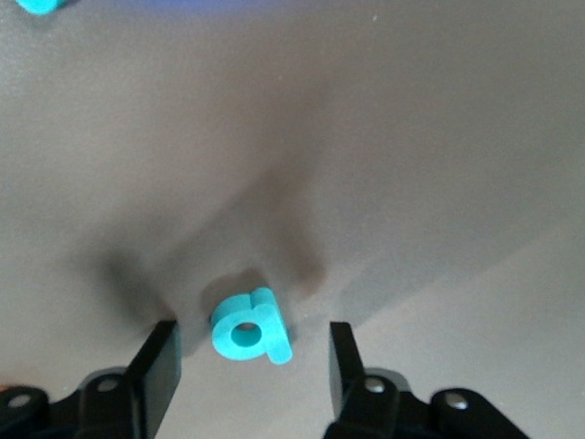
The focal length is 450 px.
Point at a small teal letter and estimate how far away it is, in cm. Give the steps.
Pixel: (250, 330)
Endpoints: (214, 343), (283, 322)
Size in the image = sqrt((283 - 214)**2 + (343 - 322)**2) = 72 px
True size ~ 2.5 cm
Distance = focal length * true size / size in the image = 450 * 2.5 / 72 = 15.6 cm
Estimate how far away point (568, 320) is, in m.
0.197
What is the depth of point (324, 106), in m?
0.126
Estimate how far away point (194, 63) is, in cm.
11.4
